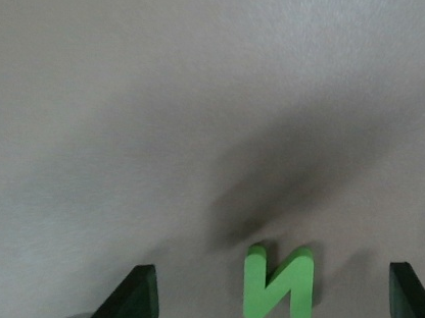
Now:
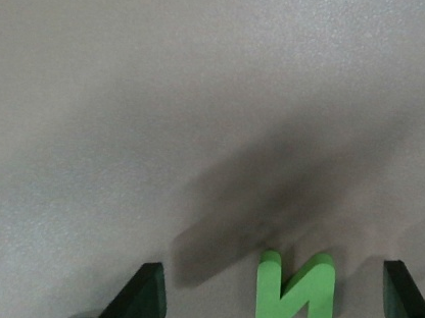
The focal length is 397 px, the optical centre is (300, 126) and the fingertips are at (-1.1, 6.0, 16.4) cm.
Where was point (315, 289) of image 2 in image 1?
[296, 280]
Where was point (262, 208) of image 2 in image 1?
[252, 206]
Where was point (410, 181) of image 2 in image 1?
[380, 182]
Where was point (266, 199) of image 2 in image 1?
[257, 197]
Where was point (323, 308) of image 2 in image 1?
[303, 296]
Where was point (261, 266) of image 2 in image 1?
[248, 259]
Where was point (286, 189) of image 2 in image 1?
[277, 188]
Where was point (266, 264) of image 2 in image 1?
[252, 257]
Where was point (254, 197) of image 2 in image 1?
[248, 195]
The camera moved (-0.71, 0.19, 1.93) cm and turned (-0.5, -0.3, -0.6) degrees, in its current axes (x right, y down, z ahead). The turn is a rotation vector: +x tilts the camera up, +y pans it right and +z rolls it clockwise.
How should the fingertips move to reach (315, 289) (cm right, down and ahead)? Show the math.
Same point in image 1: (296, 280)
Lens distortion: small
Corrected for the turn = (296, 280) rotated by (0.5, 0.3, 0.6) degrees = (296, 276)
Parallax in x = 296 - 315 = -19 px
Pixels from centre = 296 - 300 = -4 px
Depth = (focal length * move right - pixels from centre * move ahead) / parallax = (397 * (-0.71) - (-4) * 1.93) / (-19) = (-281.87 - (-7.72)) / (-19) = -274.15 / (-19) = 14.4 cm
Right of the camera = (x - centre x) * depth / focal length = (315 - 300) * 14.4 / 397 = 0.5 cm
Down from the camera = (y - centre y) * depth / focal length = (289 - 126) * 14.4 / 397 = 5.9 cm
From the fingertips = (right, down, depth) - fingertips = (0.5, 5.9, 14.4) - (-1.1, 6.0, 16.4) = (1.6, -0.1, -2.0) cm
Between the fingers? yes
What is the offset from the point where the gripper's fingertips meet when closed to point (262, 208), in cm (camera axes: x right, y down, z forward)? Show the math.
Same point in image 1: (252, 206)
Lens distortion: small
Corrected for the turn = (252, 206) rotated by (0.5, 0.3, 0.6) degrees = (253, 202)
Parallax in x = 253 - 262 = -9 px, too small to triangulate
Depth: about 15.1 cm
Right of the camera = (x - centre x) * depth / focal length = (262 - 300) * 15.1 / 397 = -1.4 cm
Down from the camera = (y - centre y) * depth / focal length = (208 - 126) * 15.1 / 397 = 3.1 cm
From the fingertips = (right, down, depth) - fingertips = (-1.4, 3.1, 15.1) - (-1.1, 6.0, 16.4) = (-0.3, -2.9, -1.3) cm
Between the fingers? no
